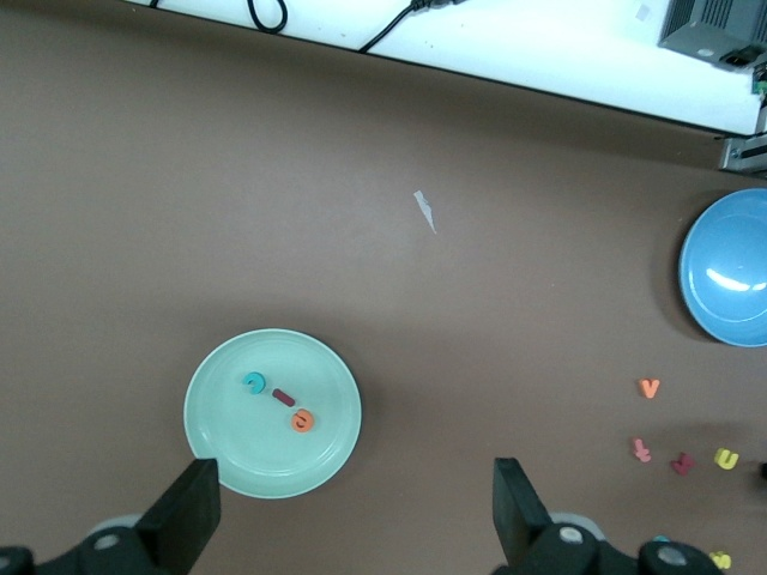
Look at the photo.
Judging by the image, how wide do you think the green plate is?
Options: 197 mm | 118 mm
197 mm
